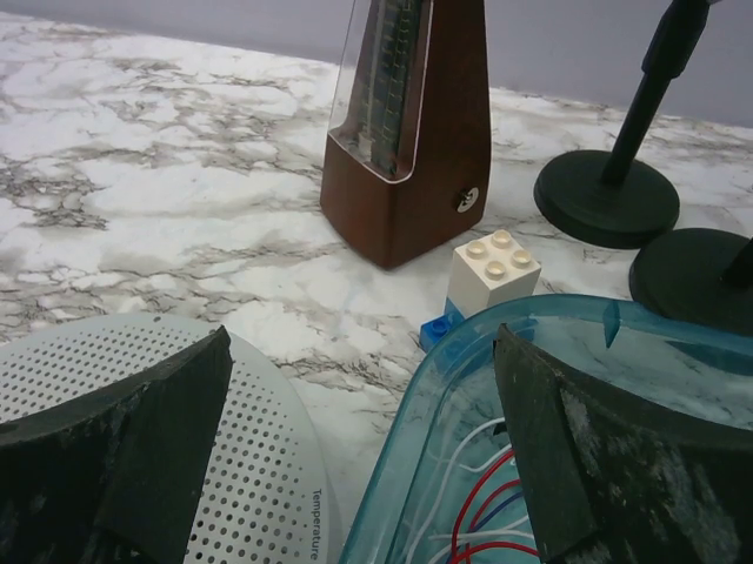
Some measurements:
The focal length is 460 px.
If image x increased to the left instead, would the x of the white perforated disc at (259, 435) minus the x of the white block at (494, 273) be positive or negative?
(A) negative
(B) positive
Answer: B
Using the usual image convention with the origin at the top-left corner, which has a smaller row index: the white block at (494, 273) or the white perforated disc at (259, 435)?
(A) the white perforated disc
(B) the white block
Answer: B
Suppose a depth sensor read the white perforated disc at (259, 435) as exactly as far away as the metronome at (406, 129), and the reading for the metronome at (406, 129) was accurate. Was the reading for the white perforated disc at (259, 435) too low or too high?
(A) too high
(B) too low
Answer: A
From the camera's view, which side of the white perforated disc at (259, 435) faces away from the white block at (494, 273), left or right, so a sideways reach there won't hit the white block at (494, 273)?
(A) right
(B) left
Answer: B
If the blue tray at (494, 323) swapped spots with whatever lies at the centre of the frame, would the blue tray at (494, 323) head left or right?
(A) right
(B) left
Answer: B
